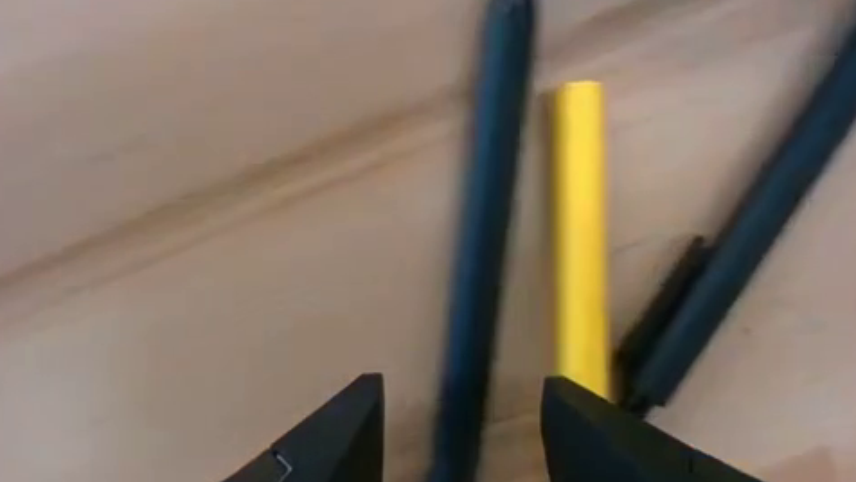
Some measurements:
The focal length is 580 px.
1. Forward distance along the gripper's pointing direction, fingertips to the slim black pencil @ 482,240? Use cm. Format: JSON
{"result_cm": 2.4}
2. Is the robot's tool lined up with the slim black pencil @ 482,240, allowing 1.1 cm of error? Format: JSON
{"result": false}
